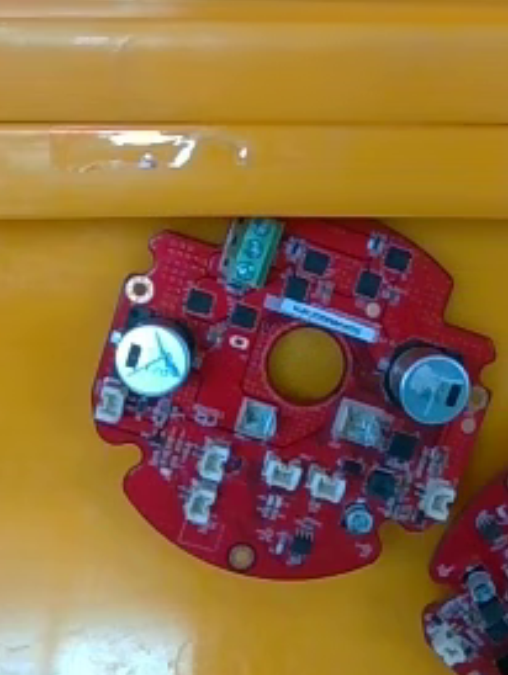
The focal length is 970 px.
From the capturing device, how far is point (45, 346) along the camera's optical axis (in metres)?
0.237

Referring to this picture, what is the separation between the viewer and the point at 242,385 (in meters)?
0.231

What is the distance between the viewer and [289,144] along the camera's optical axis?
0.159 m

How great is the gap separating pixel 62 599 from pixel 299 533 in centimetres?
6.9

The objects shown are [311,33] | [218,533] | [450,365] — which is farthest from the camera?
[218,533]

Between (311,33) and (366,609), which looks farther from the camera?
(366,609)

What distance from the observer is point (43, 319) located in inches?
9.22

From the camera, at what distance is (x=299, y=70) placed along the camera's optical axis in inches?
6.13

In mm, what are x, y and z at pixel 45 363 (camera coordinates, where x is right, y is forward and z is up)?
(-50, 238, -7)

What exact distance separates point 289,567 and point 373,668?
0.051 m

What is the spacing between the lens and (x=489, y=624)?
0.247m

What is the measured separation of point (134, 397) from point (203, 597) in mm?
65

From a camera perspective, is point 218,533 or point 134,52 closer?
point 134,52

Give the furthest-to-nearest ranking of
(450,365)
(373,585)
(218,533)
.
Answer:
(373,585) → (218,533) → (450,365)

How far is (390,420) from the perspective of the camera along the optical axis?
0.233 metres

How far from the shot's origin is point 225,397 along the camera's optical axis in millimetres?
231

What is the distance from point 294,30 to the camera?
155mm

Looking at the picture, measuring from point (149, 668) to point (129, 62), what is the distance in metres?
0.174

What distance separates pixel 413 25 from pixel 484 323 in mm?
98

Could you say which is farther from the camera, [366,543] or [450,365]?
[366,543]

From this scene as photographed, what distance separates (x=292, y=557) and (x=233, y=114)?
122 millimetres

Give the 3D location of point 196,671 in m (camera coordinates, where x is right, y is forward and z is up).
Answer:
(-0.016, 0.266, -0.094)

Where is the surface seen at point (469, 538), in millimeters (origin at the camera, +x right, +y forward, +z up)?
(54, 237, -51)
